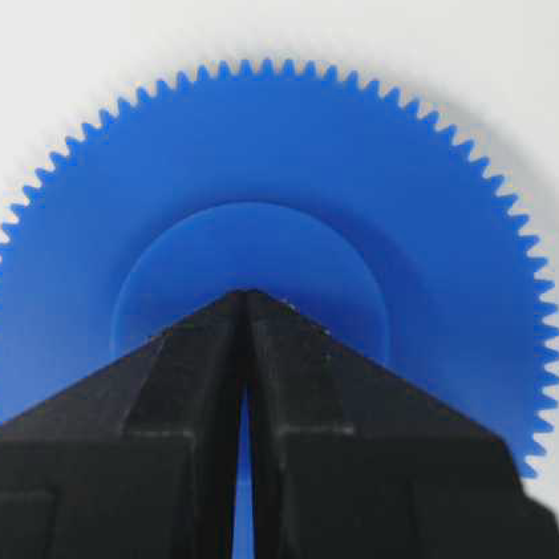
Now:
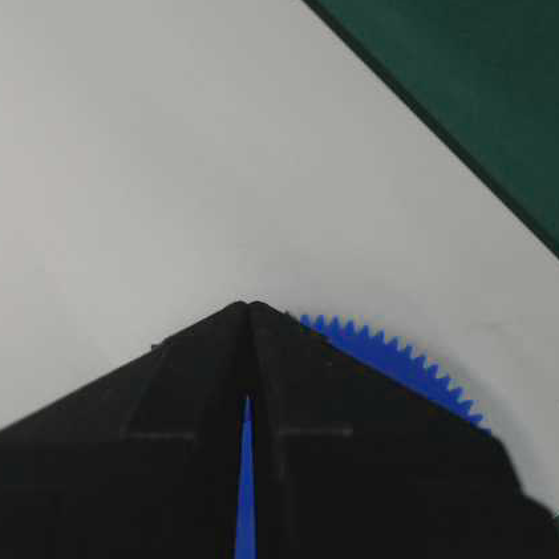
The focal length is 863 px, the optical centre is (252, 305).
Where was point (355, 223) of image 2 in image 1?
out of view
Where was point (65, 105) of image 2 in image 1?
out of view
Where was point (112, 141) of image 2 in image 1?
out of view
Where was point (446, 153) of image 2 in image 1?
out of view
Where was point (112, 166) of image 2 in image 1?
out of view
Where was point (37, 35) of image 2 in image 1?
out of view
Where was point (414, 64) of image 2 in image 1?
out of view
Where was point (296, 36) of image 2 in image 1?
out of view
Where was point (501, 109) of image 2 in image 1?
out of view
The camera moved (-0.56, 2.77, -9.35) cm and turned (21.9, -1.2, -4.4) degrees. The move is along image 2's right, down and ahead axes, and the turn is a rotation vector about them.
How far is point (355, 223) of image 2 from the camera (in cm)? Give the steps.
Same point in image 1: out of view, so can't triangulate
Estimated depth ≈ 30.7 cm
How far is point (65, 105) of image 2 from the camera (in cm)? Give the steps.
Same point in image 1: out of view, so can't triangulate
Estimated depth ≈ 34.2 cm
